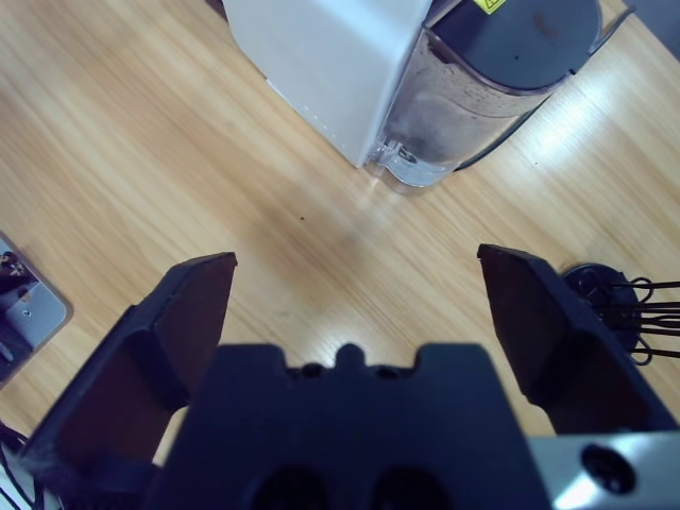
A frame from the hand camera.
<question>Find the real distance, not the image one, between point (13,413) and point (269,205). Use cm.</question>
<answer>I get 28.1 centimeters.</answer>
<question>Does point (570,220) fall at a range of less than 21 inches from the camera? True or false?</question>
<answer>true</answer>
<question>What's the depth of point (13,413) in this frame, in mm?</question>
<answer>Looks like 253 millimeters.</answer>
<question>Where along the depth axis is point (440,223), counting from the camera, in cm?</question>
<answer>32.0 centimeters or so.</answer>
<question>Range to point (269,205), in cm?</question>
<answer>30.0 centimeters from the camera.</answer>
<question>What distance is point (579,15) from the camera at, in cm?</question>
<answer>16.2 centimeters from the camera.</answer>
